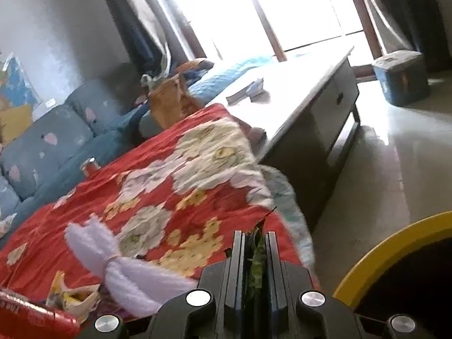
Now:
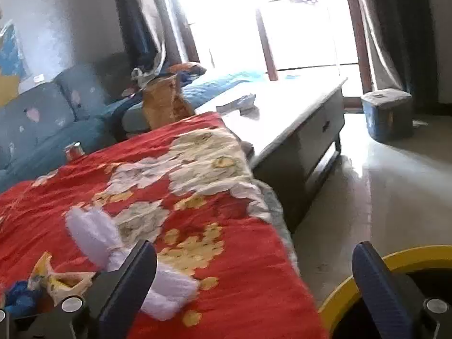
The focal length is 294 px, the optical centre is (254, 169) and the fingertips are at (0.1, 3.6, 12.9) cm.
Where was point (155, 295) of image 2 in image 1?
[148, 301]
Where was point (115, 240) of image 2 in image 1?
[112, 250]
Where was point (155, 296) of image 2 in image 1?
[148, 303]
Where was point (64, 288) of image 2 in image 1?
[75, 303]
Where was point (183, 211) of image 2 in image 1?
[184, 209]
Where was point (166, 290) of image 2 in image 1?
[162, 295]
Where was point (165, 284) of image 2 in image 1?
[161, 289]
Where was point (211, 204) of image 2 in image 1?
[211, 198]
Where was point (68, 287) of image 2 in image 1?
[78, 301]
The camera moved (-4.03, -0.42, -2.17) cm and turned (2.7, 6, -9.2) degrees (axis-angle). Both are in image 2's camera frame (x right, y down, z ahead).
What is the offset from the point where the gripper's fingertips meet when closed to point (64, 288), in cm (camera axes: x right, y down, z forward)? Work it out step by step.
In image 1: (75, 303)
Lens distortion: too large to triangulate
Depth by eye ≈ 24.6 cm
Right of the camera ≈ -20.3 cm
Down from the camera ≈ 12.7 cm
From the fingertips = (right, down, depth) - fingertips = (-20.3, 12.7, 24.6) - (0.1, 3.6, 12.9) = (-20.4, 9.1, 11.7) cm
If I closed now, would that point be between the fingertips? no
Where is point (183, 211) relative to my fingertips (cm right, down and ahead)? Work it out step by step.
In image 1: (184, 209)
Lens distortion: small
Corrected for the turn = (184, 209) rotated by (-2.7, -6, 9.2) degrees = (143, 210)
Disparity in x = 143 - 183 = -40 px
Pixels from centre = 143 - 254 = -111 px
Depth = (focal length · move right - pixels from centre · move ahead) / disparity = (294 · (-4.03) - (-111) · (-2.17)) / (-40) = (-1184.82 - 240.87) / (-40) = -1425.69 / (-40) = 35.6 cm
Right of the camera ≈ -8.8 cm
Down from the camera ≈ 5.2 cm
From the fingertips = (right, down, depth) - fingertips = (-8.8, 5.2, 35.6) - (0.1, 3.6, 12.9) = (-8.9, 1.6, 22.7) cm
If I closed now, would that point be between the fingertips? no
